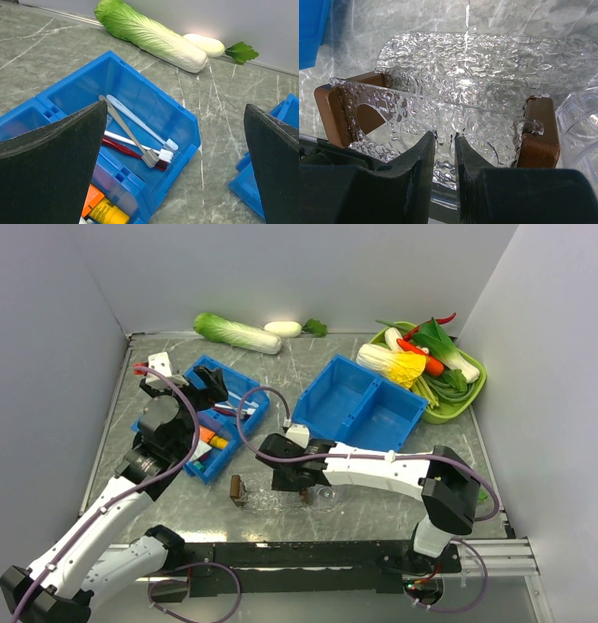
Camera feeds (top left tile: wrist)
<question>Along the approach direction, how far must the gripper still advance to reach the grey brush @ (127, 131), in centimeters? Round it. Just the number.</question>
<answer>14</answer>
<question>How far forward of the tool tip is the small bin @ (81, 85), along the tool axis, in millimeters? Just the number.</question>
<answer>174</answer>
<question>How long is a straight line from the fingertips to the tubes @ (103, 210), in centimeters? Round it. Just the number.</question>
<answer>29</answer>
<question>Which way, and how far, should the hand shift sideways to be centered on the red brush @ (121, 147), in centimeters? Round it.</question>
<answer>left: 11</answer>
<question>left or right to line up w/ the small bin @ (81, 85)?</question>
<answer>left</answer>
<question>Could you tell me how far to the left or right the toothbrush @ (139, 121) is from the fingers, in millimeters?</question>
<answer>left: 88</answer>
